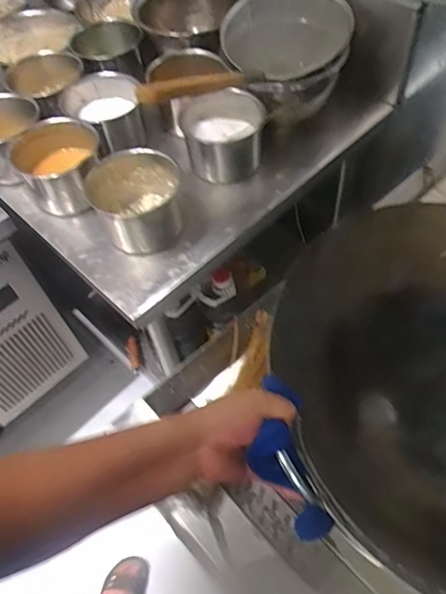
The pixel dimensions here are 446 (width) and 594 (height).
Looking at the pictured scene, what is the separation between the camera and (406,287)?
705 millimetres

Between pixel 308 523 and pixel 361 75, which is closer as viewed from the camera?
pixel 308 523

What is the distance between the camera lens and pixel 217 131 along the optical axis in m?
1.043

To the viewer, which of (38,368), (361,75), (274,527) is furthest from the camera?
(38,368)

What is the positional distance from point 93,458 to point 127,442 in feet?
0.101

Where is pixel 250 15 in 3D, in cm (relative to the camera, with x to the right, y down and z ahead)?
(6.5, -65.1, 113.9)

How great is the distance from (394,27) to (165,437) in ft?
3.894

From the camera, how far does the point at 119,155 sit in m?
0.953

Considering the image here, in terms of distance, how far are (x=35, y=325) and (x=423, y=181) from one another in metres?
1.012

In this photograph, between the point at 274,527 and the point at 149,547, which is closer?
the point at 274,527

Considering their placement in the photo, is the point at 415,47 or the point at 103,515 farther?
the point at 415,47

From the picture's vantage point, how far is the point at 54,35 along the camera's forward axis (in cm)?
144.6

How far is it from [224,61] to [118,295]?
1.936ft

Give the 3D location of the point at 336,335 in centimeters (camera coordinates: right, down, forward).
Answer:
(16.4, 5.5, 71.0)

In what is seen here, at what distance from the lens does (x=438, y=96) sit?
126.2cm

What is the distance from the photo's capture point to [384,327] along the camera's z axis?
2.347 ft

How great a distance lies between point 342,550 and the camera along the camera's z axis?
664mm

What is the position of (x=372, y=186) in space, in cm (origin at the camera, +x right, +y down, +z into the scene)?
(43.3, -32.1, 142.3)

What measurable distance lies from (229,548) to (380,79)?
1.162m

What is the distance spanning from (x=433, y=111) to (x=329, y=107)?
290 millimetres

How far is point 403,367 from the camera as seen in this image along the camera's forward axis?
72.4cm

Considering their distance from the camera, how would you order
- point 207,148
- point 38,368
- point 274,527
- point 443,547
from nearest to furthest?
1. point 443,547
2. point 274,527
3. point 207,148
4. point 38,368

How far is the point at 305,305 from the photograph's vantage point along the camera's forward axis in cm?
68.5
